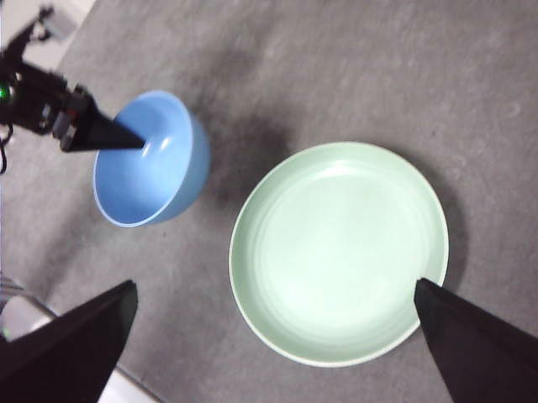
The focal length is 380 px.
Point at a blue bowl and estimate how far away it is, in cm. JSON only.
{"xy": [145, 185], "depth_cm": 41.4}
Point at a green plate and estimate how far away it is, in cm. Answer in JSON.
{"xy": [339, 231], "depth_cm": 35.6}
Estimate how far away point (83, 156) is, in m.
0.603
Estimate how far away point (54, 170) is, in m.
0.629
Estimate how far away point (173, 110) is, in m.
0.390
